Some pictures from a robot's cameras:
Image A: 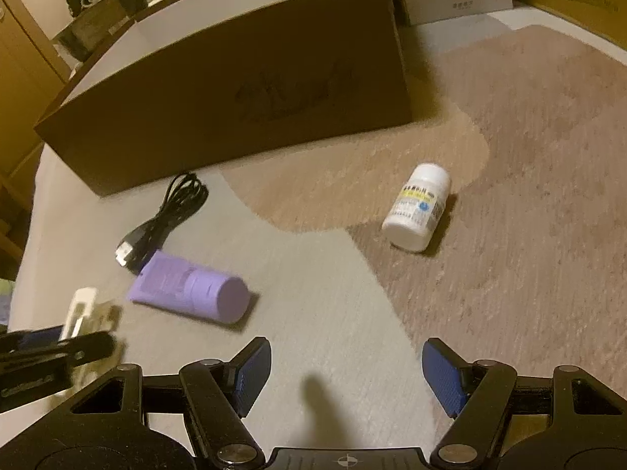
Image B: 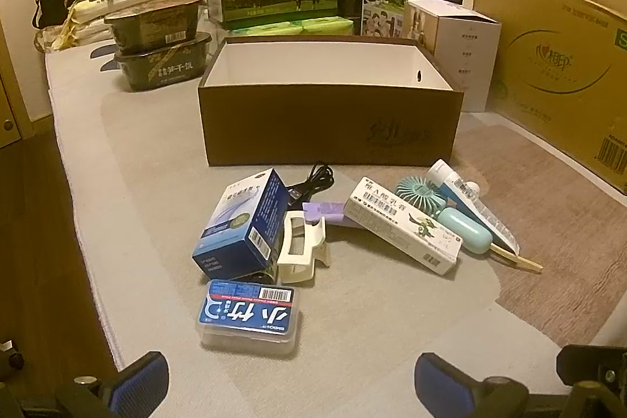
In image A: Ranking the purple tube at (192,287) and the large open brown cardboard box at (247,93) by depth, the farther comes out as the large open brown cardboard box.
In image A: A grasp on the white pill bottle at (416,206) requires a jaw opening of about 2.7 centimetres.
